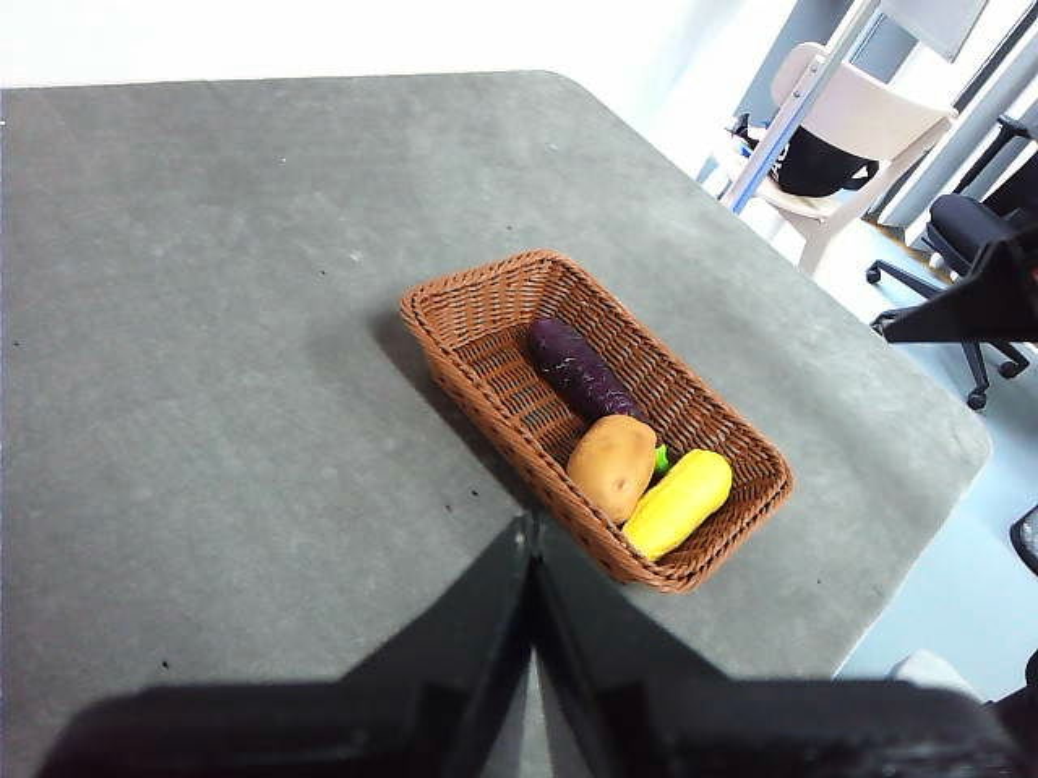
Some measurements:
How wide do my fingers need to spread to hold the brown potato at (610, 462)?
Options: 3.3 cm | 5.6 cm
5.6 cm
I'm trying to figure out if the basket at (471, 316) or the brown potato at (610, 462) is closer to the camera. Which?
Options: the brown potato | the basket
the brown potato
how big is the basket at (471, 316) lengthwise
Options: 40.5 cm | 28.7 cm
28.7 cm
